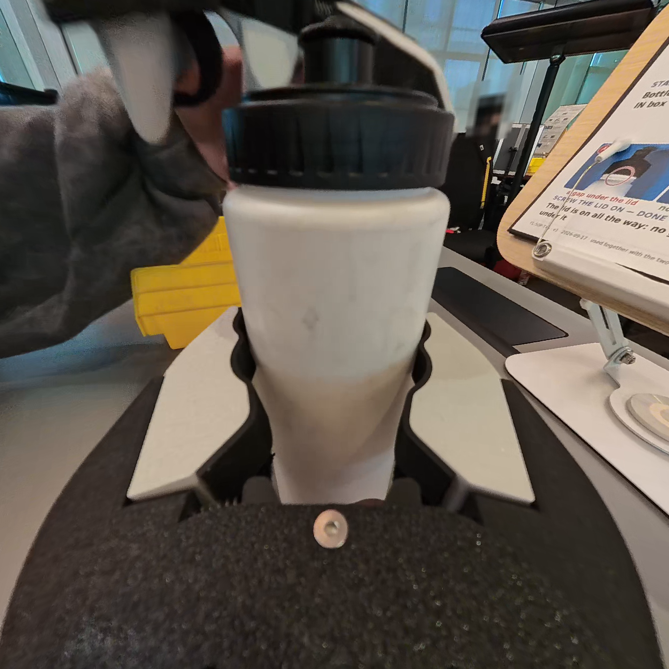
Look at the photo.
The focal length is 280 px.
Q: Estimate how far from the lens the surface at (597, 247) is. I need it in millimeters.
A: 194 millimeters.
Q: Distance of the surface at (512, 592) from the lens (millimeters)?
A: 43 millimeters.
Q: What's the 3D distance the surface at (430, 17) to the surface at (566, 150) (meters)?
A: 5.892 meters.
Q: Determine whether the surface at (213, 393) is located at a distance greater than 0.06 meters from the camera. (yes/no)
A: Yes.
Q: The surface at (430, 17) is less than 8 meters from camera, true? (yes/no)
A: Yes.
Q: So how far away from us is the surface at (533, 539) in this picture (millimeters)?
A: 52 millimeters.
